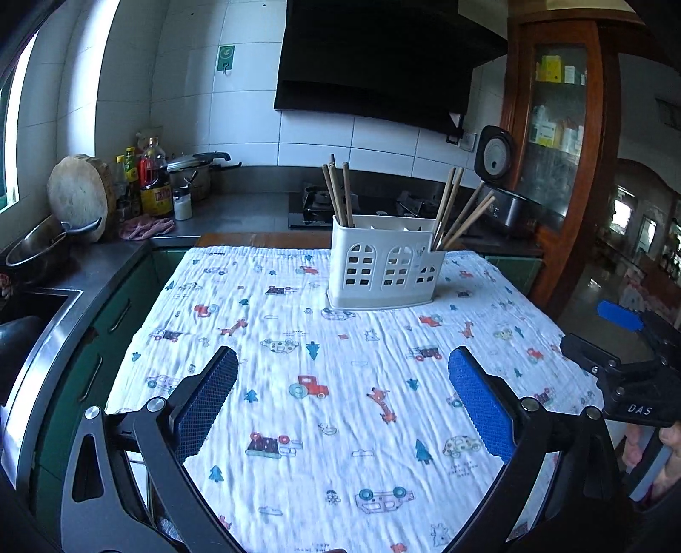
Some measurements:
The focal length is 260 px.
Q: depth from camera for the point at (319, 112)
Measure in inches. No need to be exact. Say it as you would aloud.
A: Thirty-nine inches.
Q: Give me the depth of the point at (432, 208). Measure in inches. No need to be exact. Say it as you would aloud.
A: Forty inches.
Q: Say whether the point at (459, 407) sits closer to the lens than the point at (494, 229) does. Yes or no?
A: Yes.
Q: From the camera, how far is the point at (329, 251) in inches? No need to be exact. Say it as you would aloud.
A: Twenty-four inches.
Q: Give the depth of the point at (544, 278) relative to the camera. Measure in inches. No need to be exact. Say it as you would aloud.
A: Thirty-nine inches.
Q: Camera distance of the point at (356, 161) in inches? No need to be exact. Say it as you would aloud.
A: Forty-five inches.
